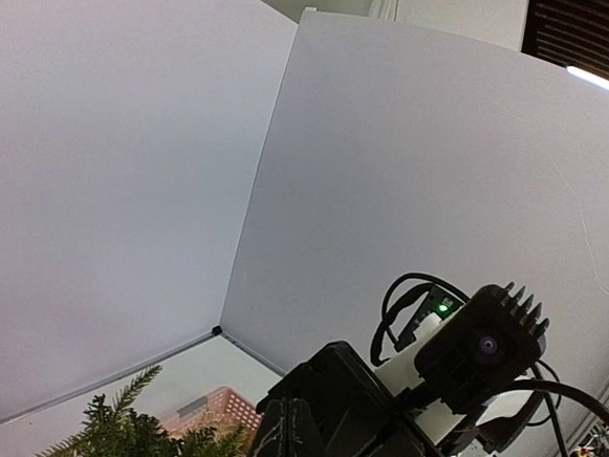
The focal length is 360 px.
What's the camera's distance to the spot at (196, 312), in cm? 95.0
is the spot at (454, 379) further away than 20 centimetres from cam no
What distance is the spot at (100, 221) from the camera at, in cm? 58.4
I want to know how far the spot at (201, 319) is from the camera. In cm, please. 98.4
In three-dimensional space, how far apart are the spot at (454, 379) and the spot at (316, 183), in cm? 76.2
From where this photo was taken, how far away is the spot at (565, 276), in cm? 61.9
